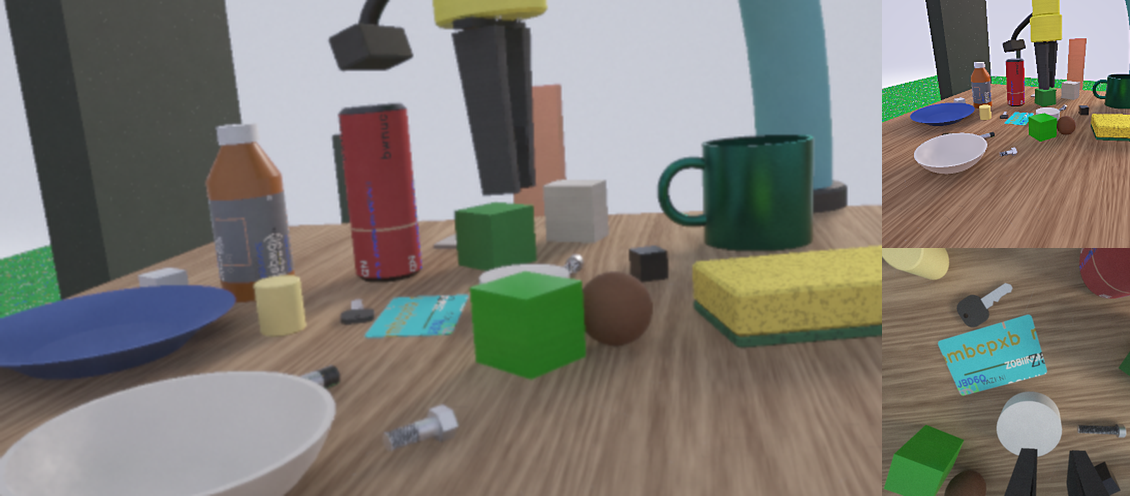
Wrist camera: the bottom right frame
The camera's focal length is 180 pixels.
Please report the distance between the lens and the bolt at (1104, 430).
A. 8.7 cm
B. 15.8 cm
B
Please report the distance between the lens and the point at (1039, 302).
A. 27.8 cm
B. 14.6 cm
B
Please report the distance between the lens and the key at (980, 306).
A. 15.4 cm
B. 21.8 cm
A
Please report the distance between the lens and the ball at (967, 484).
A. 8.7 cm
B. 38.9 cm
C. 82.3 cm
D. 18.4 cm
D
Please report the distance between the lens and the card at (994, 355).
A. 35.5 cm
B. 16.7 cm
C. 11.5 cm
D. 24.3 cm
B
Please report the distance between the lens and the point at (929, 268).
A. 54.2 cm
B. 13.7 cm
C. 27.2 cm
B
